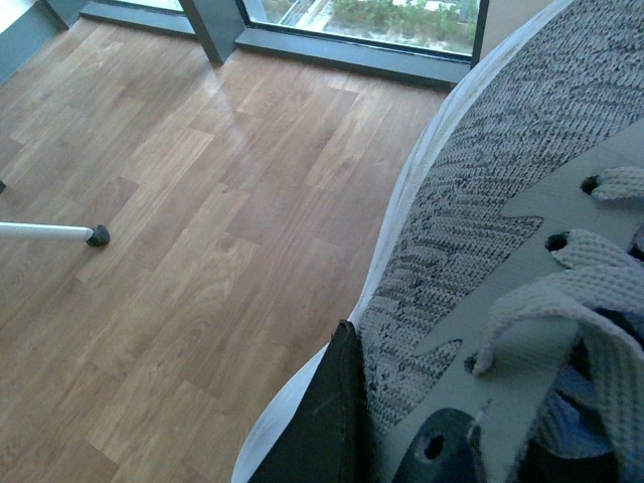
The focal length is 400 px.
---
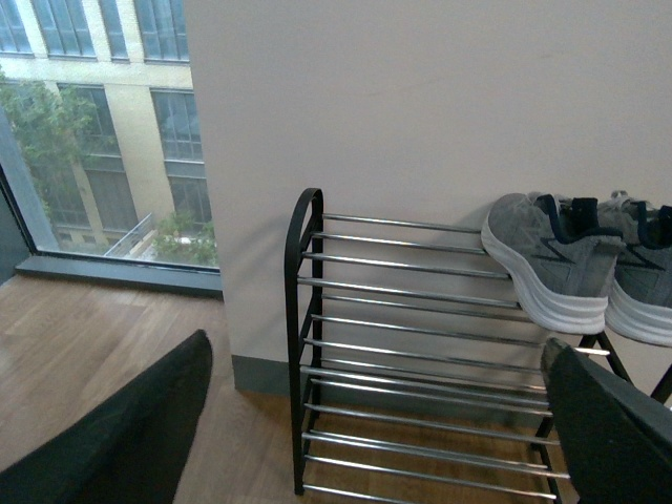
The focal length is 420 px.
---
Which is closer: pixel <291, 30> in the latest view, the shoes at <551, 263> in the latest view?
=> the shoes at <551, 263> in the latest view
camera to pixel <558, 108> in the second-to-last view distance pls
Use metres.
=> ~0.088 m
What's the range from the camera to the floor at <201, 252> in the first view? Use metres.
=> ~0.901 m
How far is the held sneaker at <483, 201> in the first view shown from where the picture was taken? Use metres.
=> ~0.085 m
